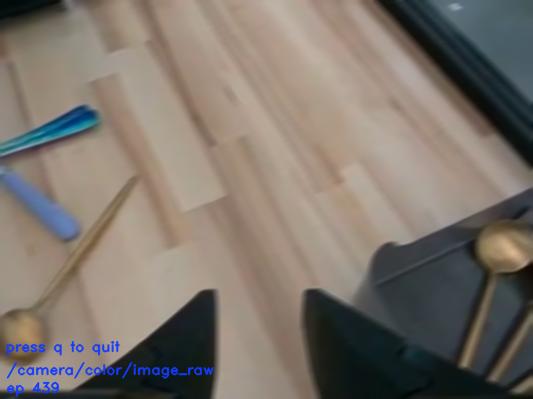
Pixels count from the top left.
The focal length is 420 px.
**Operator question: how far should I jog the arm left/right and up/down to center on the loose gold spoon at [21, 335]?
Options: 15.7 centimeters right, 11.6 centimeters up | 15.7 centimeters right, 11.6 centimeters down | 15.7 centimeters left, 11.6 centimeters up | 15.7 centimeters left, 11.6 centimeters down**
15.7 centimeters left, 11.6 centimeters down

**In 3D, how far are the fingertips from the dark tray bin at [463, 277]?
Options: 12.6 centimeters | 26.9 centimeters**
26.9 centimeters

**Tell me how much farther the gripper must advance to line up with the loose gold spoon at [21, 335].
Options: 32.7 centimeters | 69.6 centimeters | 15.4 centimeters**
15.4 centimeters

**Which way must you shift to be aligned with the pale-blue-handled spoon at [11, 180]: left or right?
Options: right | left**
left

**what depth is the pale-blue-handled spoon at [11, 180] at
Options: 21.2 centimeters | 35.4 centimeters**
35.4 centimeters

